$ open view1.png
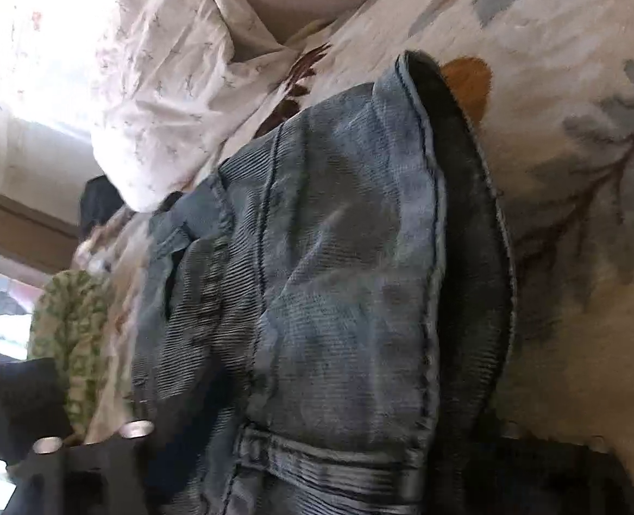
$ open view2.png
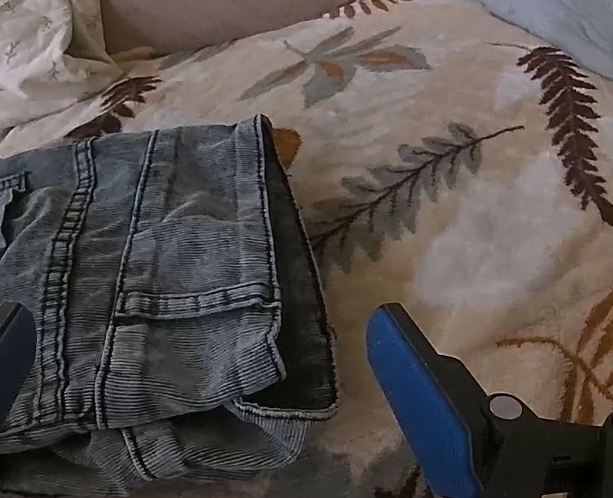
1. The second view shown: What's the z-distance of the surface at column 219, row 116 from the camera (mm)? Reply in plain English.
It's about 368 millimetres away.
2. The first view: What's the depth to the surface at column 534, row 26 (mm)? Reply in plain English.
Maybe 115 millimetres.
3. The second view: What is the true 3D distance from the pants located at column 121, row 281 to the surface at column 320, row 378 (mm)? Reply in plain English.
About 91 millimetres, straight-line.
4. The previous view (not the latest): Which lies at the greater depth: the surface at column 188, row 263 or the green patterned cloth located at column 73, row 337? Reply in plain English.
The more distant is the green patterned cloth located at column 73, row 337.
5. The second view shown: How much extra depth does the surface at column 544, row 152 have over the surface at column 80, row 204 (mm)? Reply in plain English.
I'd say 65 millimetres.
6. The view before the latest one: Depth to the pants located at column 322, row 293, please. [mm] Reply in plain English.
About 88 millimetres from the camera.
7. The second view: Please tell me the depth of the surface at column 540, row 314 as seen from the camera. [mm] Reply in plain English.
202 millimetres or so.
